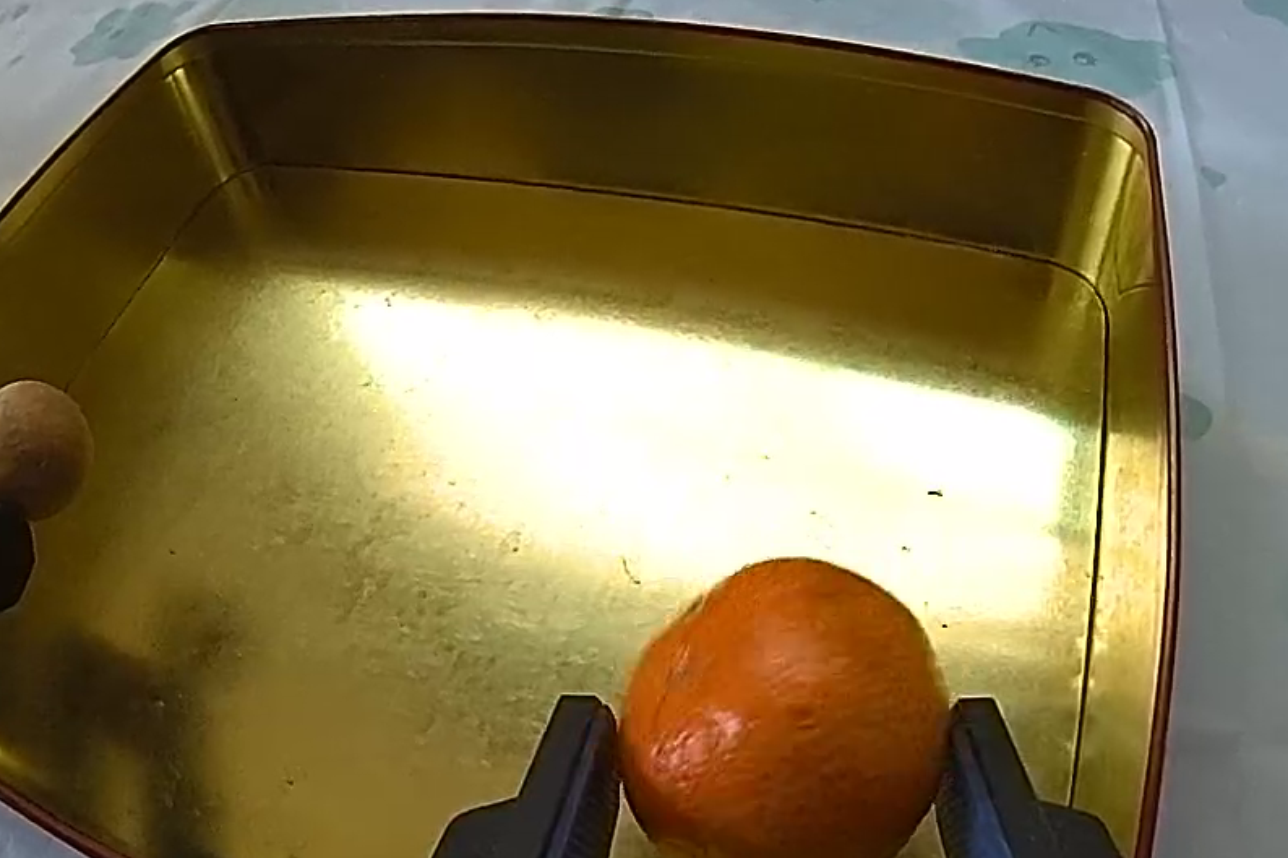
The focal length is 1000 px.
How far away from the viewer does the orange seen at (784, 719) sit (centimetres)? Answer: I'd estimate 9.6 cm.
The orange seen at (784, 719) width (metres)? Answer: Probably around 0.037 m.
